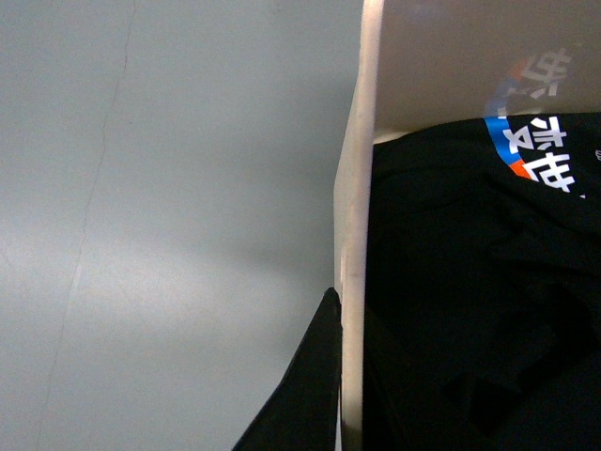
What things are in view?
Beige container, black printed fabric, grey floor
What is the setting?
It is a plain grey floor with a thin crack or line running along it.
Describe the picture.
A close view over the rim of a beige container shows black fabric with a white, blue and orange printed design inside it, next to a grey floor.
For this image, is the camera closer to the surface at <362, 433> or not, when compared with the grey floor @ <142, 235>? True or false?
true
